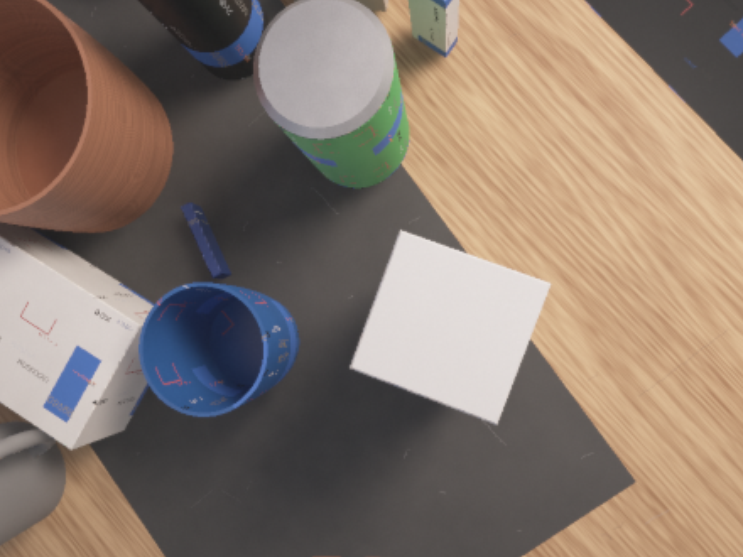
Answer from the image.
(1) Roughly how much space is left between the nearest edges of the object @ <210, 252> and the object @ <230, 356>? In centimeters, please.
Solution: 1.3
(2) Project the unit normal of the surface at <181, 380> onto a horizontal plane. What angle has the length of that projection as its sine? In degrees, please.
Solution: 89
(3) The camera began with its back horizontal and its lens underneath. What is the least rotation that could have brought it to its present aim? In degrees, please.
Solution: 8
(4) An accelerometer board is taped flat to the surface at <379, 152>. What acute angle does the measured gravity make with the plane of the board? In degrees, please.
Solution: 0
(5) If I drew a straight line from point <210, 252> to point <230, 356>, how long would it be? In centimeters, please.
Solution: 7.0
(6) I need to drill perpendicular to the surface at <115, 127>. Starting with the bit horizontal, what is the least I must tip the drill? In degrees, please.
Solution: 1
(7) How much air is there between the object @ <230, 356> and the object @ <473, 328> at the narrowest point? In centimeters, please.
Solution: 5.5
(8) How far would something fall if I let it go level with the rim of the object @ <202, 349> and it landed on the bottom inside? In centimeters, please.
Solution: 8.3
